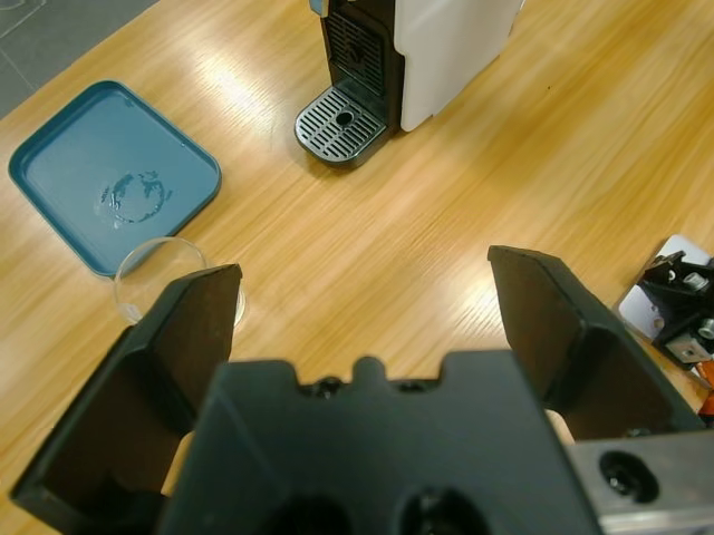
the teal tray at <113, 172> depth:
37.5 centimeters.
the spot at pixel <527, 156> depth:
36.0 centimeters.
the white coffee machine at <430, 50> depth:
28.8 centimeters.
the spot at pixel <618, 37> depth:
40.1 centimeters.
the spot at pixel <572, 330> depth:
7.6 centimeters.
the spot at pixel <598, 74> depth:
38.7 centimeters.
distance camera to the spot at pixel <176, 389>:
8.0 centimeters.
